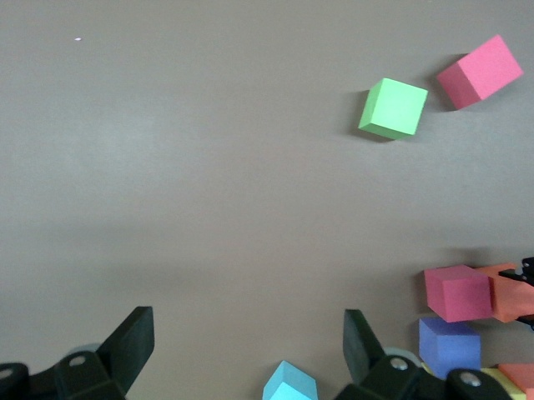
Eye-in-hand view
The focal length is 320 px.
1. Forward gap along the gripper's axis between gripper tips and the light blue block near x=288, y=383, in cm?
27.9 cm.
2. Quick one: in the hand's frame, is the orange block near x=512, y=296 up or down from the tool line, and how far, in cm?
8.1 cm down.
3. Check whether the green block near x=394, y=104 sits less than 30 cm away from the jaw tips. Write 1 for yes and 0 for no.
0
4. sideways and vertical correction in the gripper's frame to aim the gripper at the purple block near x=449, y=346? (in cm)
25.7 cm to the right, 15.8 cm down.
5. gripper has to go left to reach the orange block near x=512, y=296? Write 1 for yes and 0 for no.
0
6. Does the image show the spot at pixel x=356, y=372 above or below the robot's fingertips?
Below.
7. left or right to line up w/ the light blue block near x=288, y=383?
Right.
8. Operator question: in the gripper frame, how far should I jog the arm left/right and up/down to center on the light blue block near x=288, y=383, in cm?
3.7 cm to the right, 22.3 cm down.
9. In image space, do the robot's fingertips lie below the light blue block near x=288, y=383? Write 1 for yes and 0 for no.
0.
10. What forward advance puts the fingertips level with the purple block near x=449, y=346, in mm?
264 mm.
